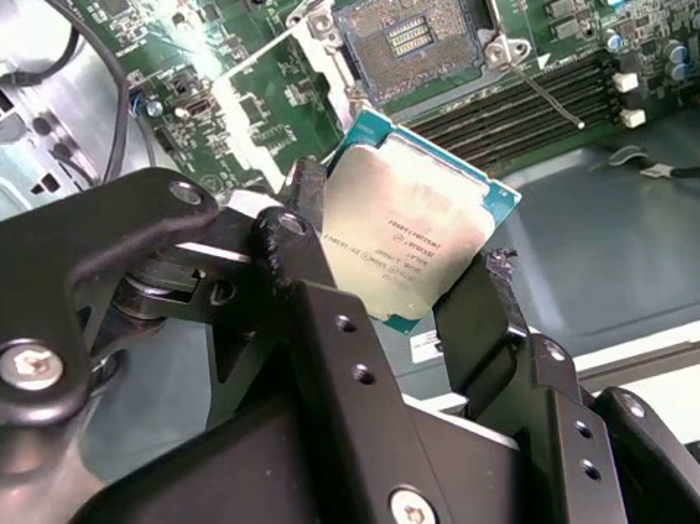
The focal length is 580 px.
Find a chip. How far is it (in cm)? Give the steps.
Position in the image: (409, 34)
Opposite edges: (351, 57), (467, 12)
Size in the image = √((467 − 351)² + (57 − 12)²) = 124 px
Physical size ≈ 5.8 cm
Depth = focal length × physical size ÷ size in the image = 580 × 5.8 ÷ 124 = 27.1 cm
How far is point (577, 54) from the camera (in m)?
0.281
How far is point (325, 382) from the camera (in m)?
0.074
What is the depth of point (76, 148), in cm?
32.8
